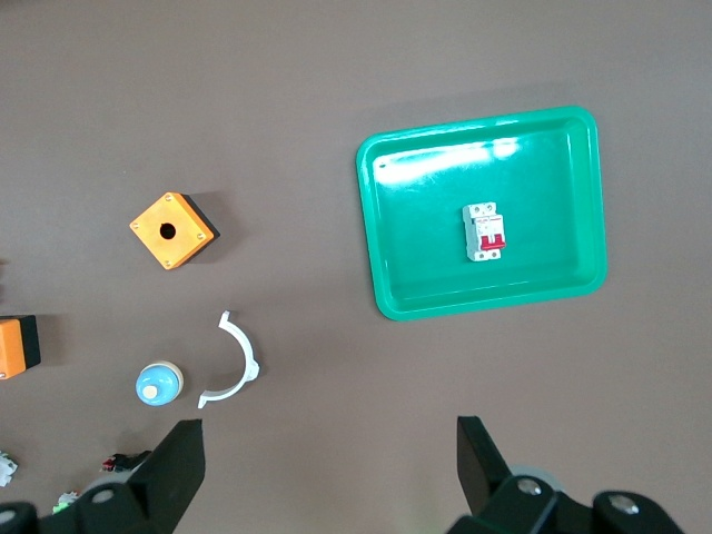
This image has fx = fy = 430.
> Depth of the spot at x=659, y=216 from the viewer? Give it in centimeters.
62.1
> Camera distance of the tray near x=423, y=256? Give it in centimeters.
63.1
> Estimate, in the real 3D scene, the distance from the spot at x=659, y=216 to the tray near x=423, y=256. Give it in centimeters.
34.9
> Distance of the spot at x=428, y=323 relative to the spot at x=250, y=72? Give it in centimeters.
43.9
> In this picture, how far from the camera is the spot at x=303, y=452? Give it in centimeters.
66.7
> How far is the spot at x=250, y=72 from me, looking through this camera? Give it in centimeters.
59.7
